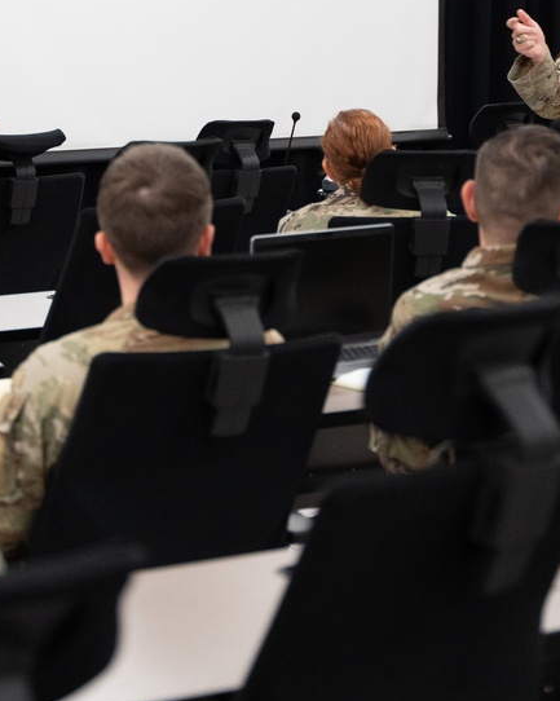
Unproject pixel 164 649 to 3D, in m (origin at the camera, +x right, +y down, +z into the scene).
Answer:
(-0.11, 0.29, 1.89)

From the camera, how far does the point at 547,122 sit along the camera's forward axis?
9.37 metres

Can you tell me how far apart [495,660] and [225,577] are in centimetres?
52

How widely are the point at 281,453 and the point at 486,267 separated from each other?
535 millimetres

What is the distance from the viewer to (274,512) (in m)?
2.91

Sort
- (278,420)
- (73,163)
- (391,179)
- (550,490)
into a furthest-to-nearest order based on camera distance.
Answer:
(73,163) → (391,179) → (278,420) → (550,490)

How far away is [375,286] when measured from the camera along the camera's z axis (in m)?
3.71

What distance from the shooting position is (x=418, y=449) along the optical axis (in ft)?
9.57

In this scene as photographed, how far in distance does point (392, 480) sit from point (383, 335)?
2.10 meters

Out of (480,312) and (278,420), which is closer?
(480,312)

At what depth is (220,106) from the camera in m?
8.47

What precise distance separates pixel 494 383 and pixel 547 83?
4774 millimetres

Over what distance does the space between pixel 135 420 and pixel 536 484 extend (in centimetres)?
113

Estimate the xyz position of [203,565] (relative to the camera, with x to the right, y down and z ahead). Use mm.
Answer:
(-89, 250, 2227)

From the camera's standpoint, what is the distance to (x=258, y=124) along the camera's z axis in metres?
7.20

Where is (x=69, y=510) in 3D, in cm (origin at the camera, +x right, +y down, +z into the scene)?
(-29, 22, 267)

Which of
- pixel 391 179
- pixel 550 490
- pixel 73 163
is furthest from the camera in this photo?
pixel 73 163

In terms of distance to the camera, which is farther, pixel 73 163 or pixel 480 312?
pixel 73 163

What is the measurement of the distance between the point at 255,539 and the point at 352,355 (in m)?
0.85

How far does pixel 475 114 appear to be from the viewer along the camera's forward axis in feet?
28.9

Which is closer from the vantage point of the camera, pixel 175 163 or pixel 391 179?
pixel 175 163

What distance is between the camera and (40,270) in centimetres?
551

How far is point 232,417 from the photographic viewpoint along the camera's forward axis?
272 centimetres
